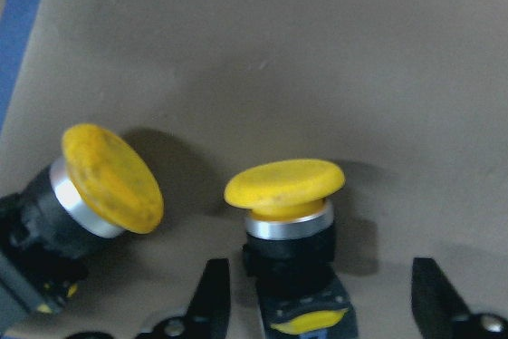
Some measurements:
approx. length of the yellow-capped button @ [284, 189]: 3.8 cm.
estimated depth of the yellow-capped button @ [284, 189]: 12.7 cm.
